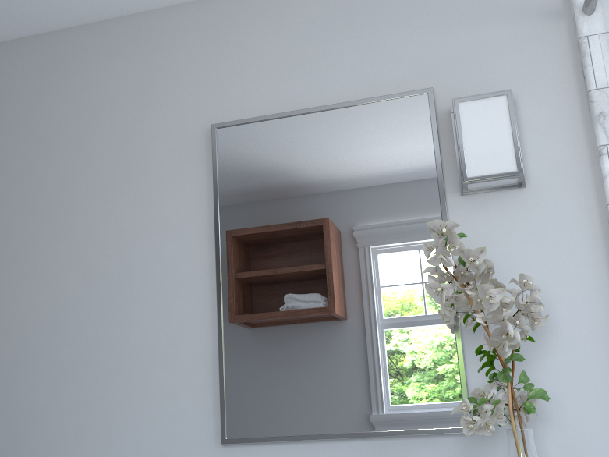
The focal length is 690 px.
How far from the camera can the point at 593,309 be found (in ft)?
5.96

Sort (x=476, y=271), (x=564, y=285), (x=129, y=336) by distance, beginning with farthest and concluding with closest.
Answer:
(x=129, y=336) > (x=564, y=285) > (x=476, y=271)

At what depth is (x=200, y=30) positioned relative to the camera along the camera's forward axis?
232 cm

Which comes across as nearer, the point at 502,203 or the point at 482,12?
the point at 502,203

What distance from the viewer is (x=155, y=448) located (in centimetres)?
202

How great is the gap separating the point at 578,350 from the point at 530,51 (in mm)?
858

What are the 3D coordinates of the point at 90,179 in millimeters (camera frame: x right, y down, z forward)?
(-713, -162, 2288)

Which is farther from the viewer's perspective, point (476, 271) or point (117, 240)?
point (117, 240)

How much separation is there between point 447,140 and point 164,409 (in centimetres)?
115

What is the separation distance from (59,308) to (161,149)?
0.61m

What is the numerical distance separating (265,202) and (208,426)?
0.68 meters

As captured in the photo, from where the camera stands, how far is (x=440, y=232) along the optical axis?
1.57m

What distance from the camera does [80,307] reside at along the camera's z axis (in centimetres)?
219

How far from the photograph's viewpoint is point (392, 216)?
1980 millimetres

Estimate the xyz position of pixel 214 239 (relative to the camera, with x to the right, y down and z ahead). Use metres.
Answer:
(-0.28, 0.03, 2.13)

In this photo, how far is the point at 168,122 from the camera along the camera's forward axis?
7.44 feet

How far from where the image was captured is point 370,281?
1951 millimetres

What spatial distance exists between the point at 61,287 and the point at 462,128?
134cm

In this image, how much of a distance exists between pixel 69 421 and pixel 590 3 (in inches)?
76.2

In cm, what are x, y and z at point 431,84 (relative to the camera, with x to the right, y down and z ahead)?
(38, -43, 207)

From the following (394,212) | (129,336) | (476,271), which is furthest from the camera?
(129,336)

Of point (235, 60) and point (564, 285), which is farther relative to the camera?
point (235, 60)

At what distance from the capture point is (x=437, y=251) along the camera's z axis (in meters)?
1.55
